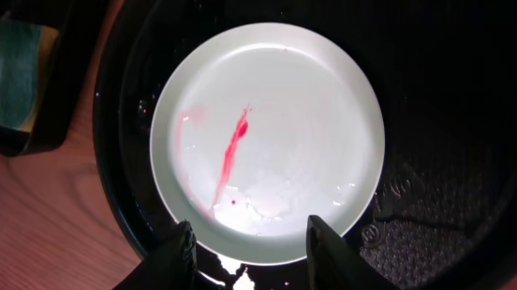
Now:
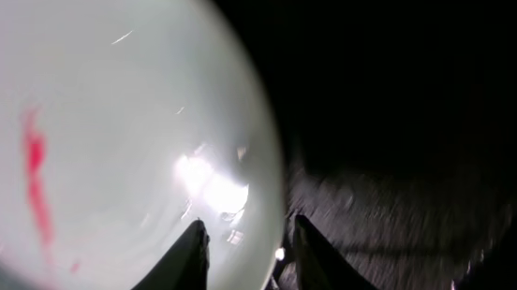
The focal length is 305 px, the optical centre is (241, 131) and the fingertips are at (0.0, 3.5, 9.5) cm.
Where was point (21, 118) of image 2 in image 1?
[242, 112]
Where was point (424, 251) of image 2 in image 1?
[449, 227]
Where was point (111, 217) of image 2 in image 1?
[269, 175]
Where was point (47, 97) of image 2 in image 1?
[259, 106]
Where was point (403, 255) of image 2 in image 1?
[437, 228]
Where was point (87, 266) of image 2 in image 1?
[239, 203]
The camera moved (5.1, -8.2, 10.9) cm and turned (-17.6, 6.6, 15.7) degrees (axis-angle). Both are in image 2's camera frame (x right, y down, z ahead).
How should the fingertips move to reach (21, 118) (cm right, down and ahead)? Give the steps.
Match in image 1: (242, 112)
Lens distortion: small
Corrected for the turn = (242, 112) rotated by (17.6, -6.6, -15.7) degrees = (187, 19)
Shift in x = 187 - 21 = 166 px
Pixels from centre = 187 - 241 = -54 px
Depth = (focal length * move right - pixels from centre * move ahead) / shift = (305 * 5.1 - (-54) * 10.9) / 166 = (1555.5 - (-588.6)) / 166 = 2144.1 / 166 = 12.9 cm
Right of the camera = (x - centre x) * depth / focal length = (21 - 241) * 12.9 / 305 = -9.3 cm
Down from the camera = (y - centre y) * depth / focal length = (118 - 131) * 12.9 / 305 = -0.5 cm
Offset = (right, down, depth) - fingertips = (-9.3, -0.5, 12.9) - (0.0, 3.5, 9.5) = (-9.3, -4.0, 3.4) cm
Is that point where the fingertips would close? no
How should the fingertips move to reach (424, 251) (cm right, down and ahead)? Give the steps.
Match in image 1: (449, 227)
Lens distortion: small
Corrected for the turn = (449, 227) rotated by (17.6, -6.6, -15.7) degrees = (402, 79)
Shift in y = 79 - 251 = -172 px
Pixels from centre = 79 - 131 = -52 px
Depth = (focal length * move down - pixels from centre * move ahead) / shift = (305 * (-8.2) - (-52) * 10.9) / (-172) = (-2501 - (-566.8)) / (-172) = -1934.2 / (-172) = 11.2 cm
Right of the camera = (x - centre x) * depth / focal length = (424 - 241) * 11.2 / 305 = 6.7 cm
Down from the camera = (y - centre y) * depth / focal length = (251 - 131) * 11.2 / 305 = 4.4 cm
Offset = (right, down, depth) - fingertips = (6.7, 4.4, 11.2) - (0.0, 3.5, 9.5) = (6.7, 0.9, 1.7) cm
Is that point where the fingertips would close? no
